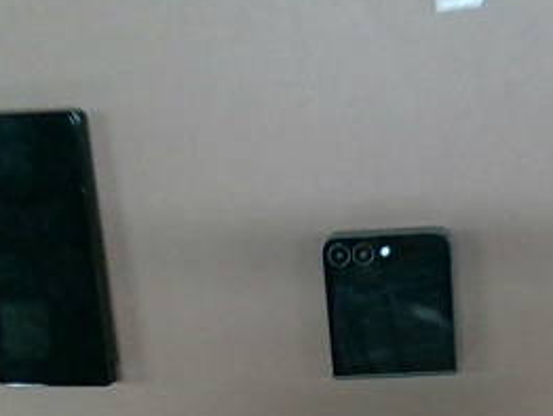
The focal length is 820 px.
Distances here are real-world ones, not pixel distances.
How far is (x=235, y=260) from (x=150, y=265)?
0.163ft

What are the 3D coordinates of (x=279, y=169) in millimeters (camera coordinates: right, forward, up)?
(3, 466, 20)

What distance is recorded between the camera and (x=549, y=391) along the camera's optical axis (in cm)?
45.4

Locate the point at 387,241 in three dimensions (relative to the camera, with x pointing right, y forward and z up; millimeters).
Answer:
(62, 453, -19)

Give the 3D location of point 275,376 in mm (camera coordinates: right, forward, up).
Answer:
(-1, 484, -101)

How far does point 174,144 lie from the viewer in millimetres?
475

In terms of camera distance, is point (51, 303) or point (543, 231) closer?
point (543, 231)

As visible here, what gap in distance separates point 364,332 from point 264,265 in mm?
69

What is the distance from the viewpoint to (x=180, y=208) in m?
0.480

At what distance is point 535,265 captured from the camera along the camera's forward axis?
1.463 ft

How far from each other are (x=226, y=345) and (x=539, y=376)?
0.185m

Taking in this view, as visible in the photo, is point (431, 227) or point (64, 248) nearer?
point (431, 227)

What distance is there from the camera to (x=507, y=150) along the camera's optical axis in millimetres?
441

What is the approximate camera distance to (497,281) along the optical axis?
45.2 centimetres

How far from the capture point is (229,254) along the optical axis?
1.571 ft

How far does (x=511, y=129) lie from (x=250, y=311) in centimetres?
18.0

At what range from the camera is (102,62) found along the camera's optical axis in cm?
47.5

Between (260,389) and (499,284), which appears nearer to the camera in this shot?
(499,284)

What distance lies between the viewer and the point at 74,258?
0.487 meters

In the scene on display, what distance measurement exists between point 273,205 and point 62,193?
0.386 feet

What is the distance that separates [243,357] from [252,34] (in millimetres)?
181
